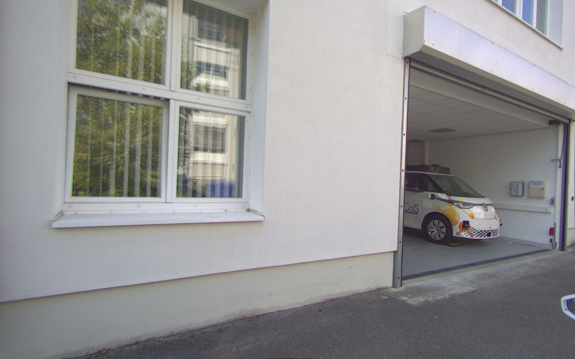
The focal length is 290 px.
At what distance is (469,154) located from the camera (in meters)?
9.37

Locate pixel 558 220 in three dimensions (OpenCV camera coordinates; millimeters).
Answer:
(6923, 970, 7609)

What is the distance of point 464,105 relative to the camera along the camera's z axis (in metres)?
6.34

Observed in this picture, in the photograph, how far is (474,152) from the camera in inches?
367

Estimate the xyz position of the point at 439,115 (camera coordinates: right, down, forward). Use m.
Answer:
(3.72, -1.58, 7.30)

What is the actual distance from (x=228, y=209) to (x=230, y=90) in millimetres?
1318

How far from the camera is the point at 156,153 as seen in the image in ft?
9.97

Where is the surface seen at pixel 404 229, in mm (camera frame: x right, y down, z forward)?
(3427, 1376, 8837)

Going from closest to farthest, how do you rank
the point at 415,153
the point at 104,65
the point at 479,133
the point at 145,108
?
the point at 104,65
the point at 145,108
the point at 479,133
the point at 415,153

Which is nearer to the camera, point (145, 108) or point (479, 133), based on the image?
point (145, 108)

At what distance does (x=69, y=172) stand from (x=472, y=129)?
32.7 feet

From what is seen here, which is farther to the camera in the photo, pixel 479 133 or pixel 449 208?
pixel 479 133

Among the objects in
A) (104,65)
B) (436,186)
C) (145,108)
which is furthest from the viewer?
(436,186)

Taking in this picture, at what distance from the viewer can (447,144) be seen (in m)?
9.99

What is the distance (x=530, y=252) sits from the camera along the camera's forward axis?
670 cm

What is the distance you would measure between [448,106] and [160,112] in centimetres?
594

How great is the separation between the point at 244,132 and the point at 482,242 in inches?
275

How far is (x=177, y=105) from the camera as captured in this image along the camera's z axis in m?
3.30

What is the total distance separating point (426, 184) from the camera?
383 inches

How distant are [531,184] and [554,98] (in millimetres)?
2519

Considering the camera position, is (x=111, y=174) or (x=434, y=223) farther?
(x=434, y=223)

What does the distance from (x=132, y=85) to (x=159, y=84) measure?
28cm

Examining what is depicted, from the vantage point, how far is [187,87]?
312cm
